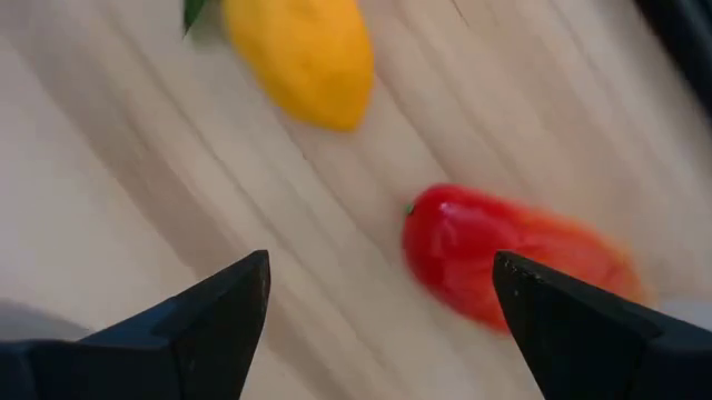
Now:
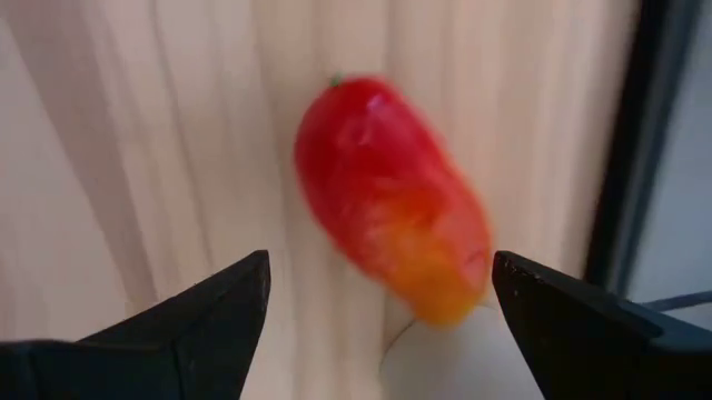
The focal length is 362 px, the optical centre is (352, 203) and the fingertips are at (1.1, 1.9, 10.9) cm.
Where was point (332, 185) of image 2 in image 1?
[449, 283]
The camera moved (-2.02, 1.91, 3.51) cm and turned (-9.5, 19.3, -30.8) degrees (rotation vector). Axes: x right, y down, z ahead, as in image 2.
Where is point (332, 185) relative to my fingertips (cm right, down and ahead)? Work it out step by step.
Match in image 1: (449, 283)
Lens distortion: small
With the camera's turn undone = (449, 283) rotated by (9.5, -19.3, 30.8) degrees = (293, 228)
Parallax in y = 228 - 185 = 43 px
Pixels from centre = 228 - 203 = 25 px
Depth = (focal length * move down - pixels from centre * move ahead) / parallax = (362 * 1.91 - 25 * 3.51) / 43 = (691.42 - 87.75) / 43 = 603.67 / 43 = 14.0 cm
Right of the camera = (x - centre x) * depth / focal length = (332 - 352) * 14.0 / 362 = -0.8 cm
Down from the camera = (y - centre y) * depth / focal length = (185 - 203) * 14.0 / 362 = -0.7 cm
Offset = (right, down, depth) - fingertips = (-0.8, -0.7, 14.0) - (1.1, 1.9, 10.9) = (-1.9, -2.6, 3.1) cm
Between the fingers? no
